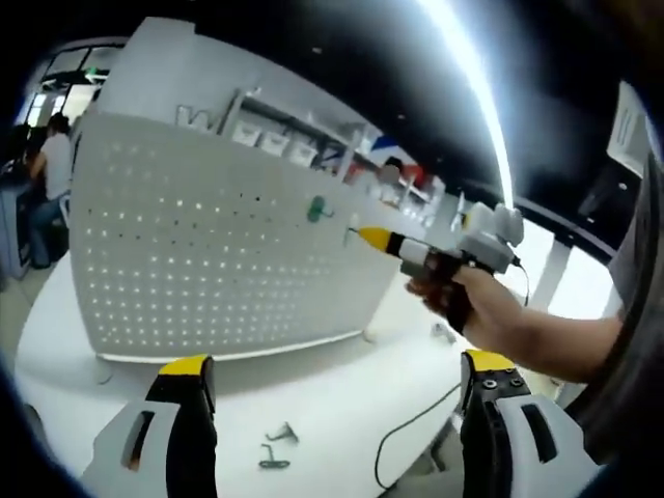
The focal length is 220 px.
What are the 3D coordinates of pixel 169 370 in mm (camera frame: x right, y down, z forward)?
(-73, 52, 67)

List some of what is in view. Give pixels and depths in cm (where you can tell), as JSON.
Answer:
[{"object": "black cable", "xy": [413, 419]}, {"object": "white perforated mounting plate", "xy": [208, 249], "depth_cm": 26.4}, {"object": "white table", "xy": [342, 383], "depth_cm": 41.8}, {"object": "green hook", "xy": [314, 212], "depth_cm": 35.2}]

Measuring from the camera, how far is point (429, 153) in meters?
3.58

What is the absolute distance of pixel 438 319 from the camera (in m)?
0.99

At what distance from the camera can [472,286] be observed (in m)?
0.18

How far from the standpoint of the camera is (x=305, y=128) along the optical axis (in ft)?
7.76

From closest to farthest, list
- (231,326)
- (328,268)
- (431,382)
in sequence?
(231,326) < (328,268) < (431,382)

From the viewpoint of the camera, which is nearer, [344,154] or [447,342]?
[447,342]

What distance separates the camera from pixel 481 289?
0.18m

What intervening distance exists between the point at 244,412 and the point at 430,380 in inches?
19.25

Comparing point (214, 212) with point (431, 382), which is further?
point (431, 382)

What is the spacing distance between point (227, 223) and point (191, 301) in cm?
13.2

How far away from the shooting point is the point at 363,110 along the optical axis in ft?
9.59

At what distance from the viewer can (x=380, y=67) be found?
1.92 metres

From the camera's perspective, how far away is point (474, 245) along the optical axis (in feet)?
0.63

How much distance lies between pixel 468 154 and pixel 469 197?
1.99 metres

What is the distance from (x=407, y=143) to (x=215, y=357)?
4.19m

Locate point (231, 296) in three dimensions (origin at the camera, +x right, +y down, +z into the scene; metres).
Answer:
(-0.162, 0.067, 0.317)
